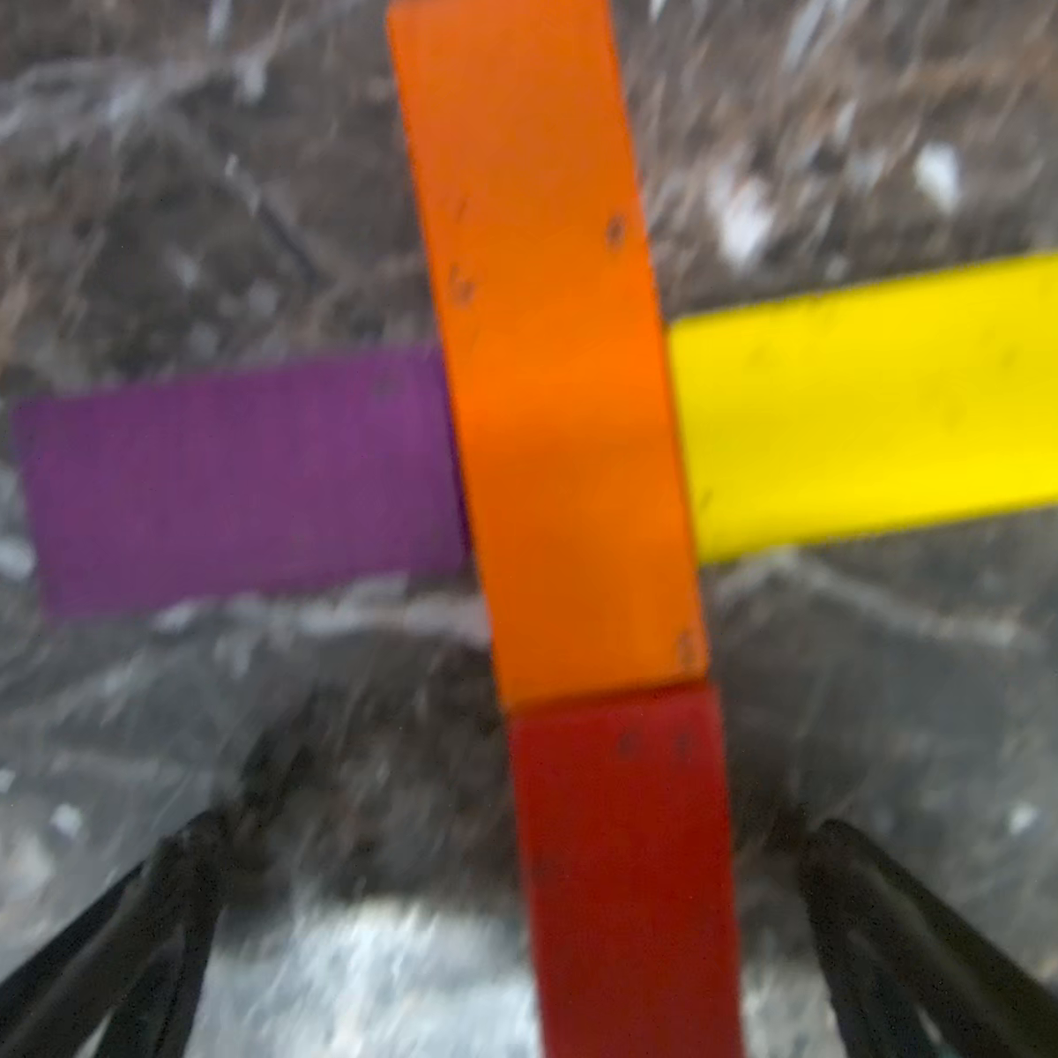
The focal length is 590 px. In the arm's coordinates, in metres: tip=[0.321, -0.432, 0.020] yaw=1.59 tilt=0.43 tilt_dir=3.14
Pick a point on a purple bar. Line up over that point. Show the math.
Purple bar: pixel (237, 475)
Going straight down, the gripper lands at: (501, 842)
Gap right in the image ≈ -0.036 m
Gap up in the image ≈ 0.057 m
Image right, in the arm's axes = (cos(yaw), sin(yaw)) = (cos(1.59), sin(1.59)) = (-0.019, 1.000)
Image up, in the arm's axes = (-sin(yaw), cos(yaw)) = (-1.000, -0.019)
Move = gap right · image right + gap up · image up = -0.036 · (-0.019, 1.000) + 0.057 · (-1.000, -0.019) = (-0.056, -0.037) m
Goal = tip + move = (0.321, -0.432) + (-0.056, -0.037) = (0.265, -0.469) m
Distance to move = √((-0.056)² + (-0.037)²) = 0.067 m
Already lined up (within 0.02 m)? 0.067 ≥ 0.02, so no
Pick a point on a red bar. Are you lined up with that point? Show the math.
Red bar: pixel (622, 868)
Going straight down, the gripper lands at: (501, 842)
Gap right in the image ≈ 0.016 m
Gap up in the image ≈ 0.005 m (as if seen from straight overhead; perspective puts the point's pixel below the landing spot)
Image right, in the arm's axes = (cos(yaw), sin(yaw)) = (cos(1.59), sin(1.59)) = (-0.019, 1.000)
Image up, in the arm's axes = (-sin(yaw), cos(yaw)) = (-1.000, -0.019)
Move = gap right · image right + gap up · image up = 0.016 · (-0.019, 1.000) + 0.005 · (-1.000, -0.019) = (-0.005, 0.016) m
Goal = tip + move = (0.321, -0.432) + (-0.005, 0.016) = (0.316, -0.416) m
Distance to move = √((-0.005)² + 0.016²) = 0.017 m
Lined up (within 0.02 m)? 0.017 < 0.02, so yes
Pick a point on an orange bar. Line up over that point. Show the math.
Orange bar: pixel (547, 368)
Going straight down, the gripper lands at: (501, 842)
Gap right in the image ≈ 0.006 m
Gap up in the image ≈ 0.069 m
Image right, in the arm's axes = (cos(yaw), sin(yaw)) = (cos(1.59), sin(1.59)) = (-0.019, 1.000)
Image up, in the arm's axes = (-sin(yaw), cos(yaw)) = (-1.000, -0.019)
Move = gap right · image right + gap up · image up = 0.006 · (-0.019, 1.000) + 0.069 · (-1.000, -0.019) = (-0.069, 0.005) m
Goal = tip + move = (0.321, -0.432) + (-0.069, 0.005) = (0.252, -0.427) m
Distance to move = √((-0.069)² + 0.005²) = 0.069 m
Already lined up (within 0.02 m)? 0.069 ≥ 0.02, so no
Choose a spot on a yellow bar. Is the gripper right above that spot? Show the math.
Yellow bar: pixel (905, 395)
Going straight down, the gripper lands at: (501, 842)
Gap right in the image ≈ 0.053 m
Gap up in the image ≈ 0.066 m
Image right, in the arm's axes = (cos(yaw), sin(yaw)) = (cos(1.59), sin(1.59)) = (-0.019, 1.000)
Image up, in the arm's axes = (-sin(yaw), cos(yaw)) = (-1.000, -0.019)
Move = gap right · image right + gap up · image up = 0.053 · (-0.019, 1.000) + 0.066 · (-1.000, -0.019) = (-0.067, 0.052) m
Goal = tip + move = (0.321, -0.432) + (-0.067, 0.052) = (0.254, -0.380) m
Distance to move = √((-0.067)² + 0.052²) = 0.085 m
Lined up (within 0.02 m)? 0.085 ≥ 0.02, so no
